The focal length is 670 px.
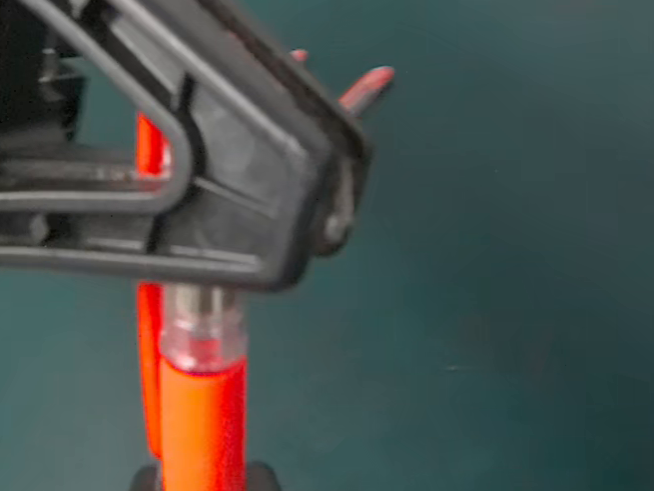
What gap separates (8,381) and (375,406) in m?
0.176

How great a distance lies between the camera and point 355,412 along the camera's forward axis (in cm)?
28.6

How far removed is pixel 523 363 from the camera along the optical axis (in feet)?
0.937

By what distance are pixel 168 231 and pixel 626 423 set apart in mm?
226

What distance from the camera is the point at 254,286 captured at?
0.263 feet

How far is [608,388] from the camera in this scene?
27.6cm

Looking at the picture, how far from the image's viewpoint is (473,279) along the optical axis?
308 millimetres

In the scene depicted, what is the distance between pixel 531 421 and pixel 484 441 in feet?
0.058

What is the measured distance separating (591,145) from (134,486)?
290 mm

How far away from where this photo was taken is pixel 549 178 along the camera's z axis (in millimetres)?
328

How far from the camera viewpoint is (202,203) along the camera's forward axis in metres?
0.082

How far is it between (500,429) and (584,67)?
18.0 cm

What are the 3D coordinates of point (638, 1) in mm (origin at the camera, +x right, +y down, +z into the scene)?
(158, -122, 376)

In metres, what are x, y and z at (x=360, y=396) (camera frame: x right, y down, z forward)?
(0.010, 0.053, 0.288)

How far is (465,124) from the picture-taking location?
1.158 feet

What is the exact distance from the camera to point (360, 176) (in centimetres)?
8.4

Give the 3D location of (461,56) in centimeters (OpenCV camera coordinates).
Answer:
(7.1, -9.9, 38.2)
